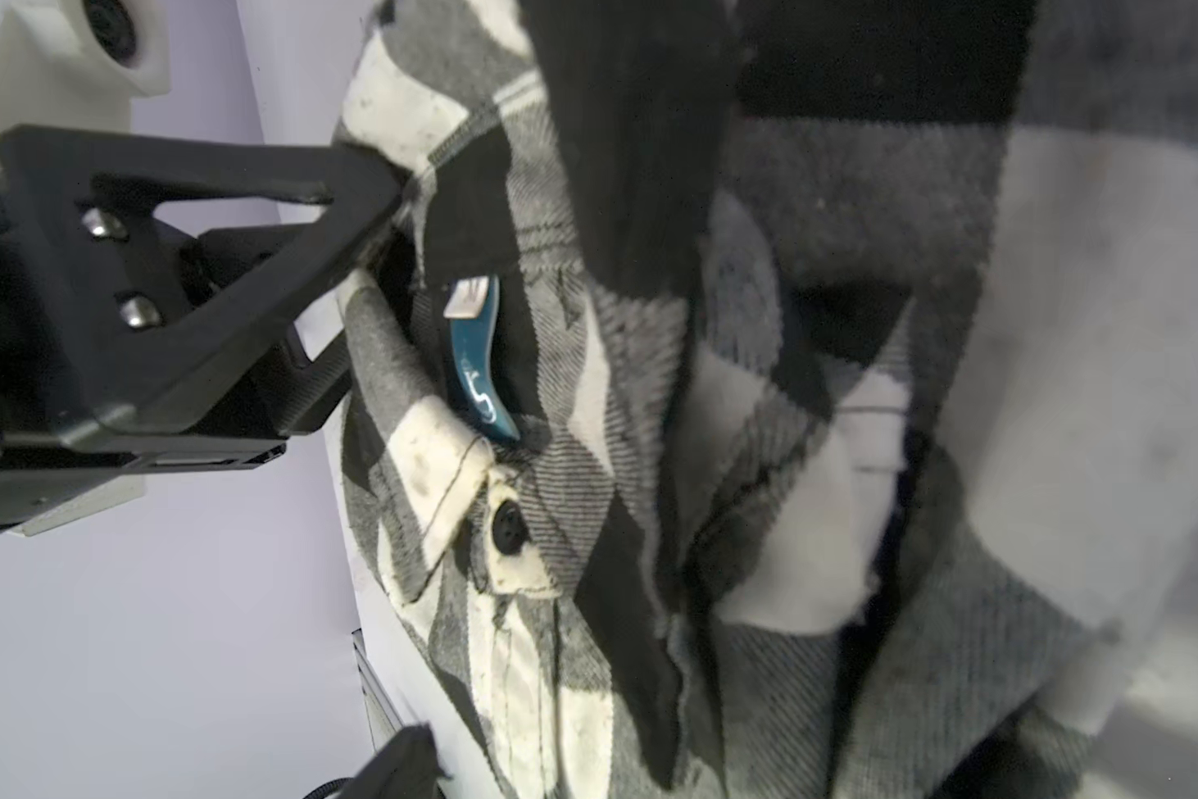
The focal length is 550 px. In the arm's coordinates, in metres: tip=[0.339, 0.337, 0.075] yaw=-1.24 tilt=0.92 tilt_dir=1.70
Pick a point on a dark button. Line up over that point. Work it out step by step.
Dark button: at (511, 533)
Going straight down, the gripper lands at: (810, 626)
Gap right in the picture: about -0.046 m
Gap up in the picture: about 0.019 m
Picture right, in the arm's axes = (cos(yaw), sin(yaw)) = (cos(-1.24), sin(-1.24)) = (0.325, -0.946)
Picture up, in the arm's axes = (-sin(yaw), cos(yaw)) = (0.946, 0.325)
Move = gap right * picture right + gap up * picture up = -0.046 * (0.325, -0.946) + 0.019 * (0.946, 0.325) = (0.003, 0.050) m
Target = tip + move = (0.339, 0.337) + (0.003, 0.050) = (0.342, 0.387) m
Distance to move = sqrt(0.003^2 + 0.050^2) = 0.050 m
Lined up already (within 0.02 m)? 0.050 >= 0.02, so no
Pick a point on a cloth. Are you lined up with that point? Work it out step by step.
Cloth: at (927, 247)
Going straight down, the gripper lands at: (810, 626)
Gap right in the picture: about 0.025 m
Gap up in the picture: about 0.077 m
Picture right, in the arm's axes = (cos(yaw), sin(yaw)) = (cos(-1.24), sin(-1.24)) = (0.325, -0.946)
Picture up, in the arm's axes = (-sin(yaw), cos(yaw)) = (0.946, 0.325)
Move = gap right * picture right + gap up * picture up = 0.025 * (0.325, -0.946) + 0.077 * (0.946, 0.325) = (0.081, 0.001) m
Target = tip + move = (0.339, 0.337) + (0.081, 0.001) = (0.420, 0.338) m
Distance to move = sqrt(0.081^2 + 0.001^2) = 0.081 m
Lined up (within 0.02 m)? 0.081 >= 0.02, so no
